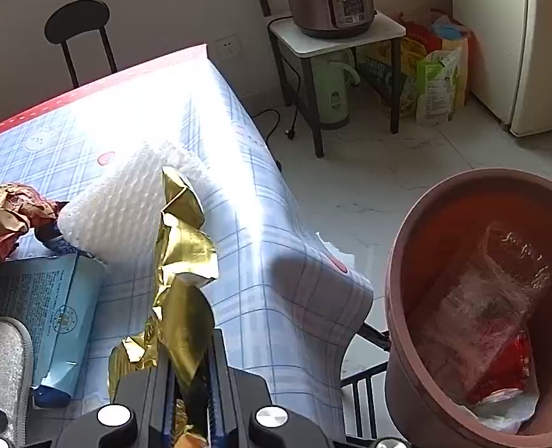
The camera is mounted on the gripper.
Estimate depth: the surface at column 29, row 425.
9.1 inches.

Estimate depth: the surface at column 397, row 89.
52.1 inches.

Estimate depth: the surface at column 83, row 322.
10.4 inches.

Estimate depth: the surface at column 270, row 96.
64.3 inches.

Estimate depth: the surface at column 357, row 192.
51.5 inches.

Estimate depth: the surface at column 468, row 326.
14.3 inches.

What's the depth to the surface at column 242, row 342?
8.7 inches.

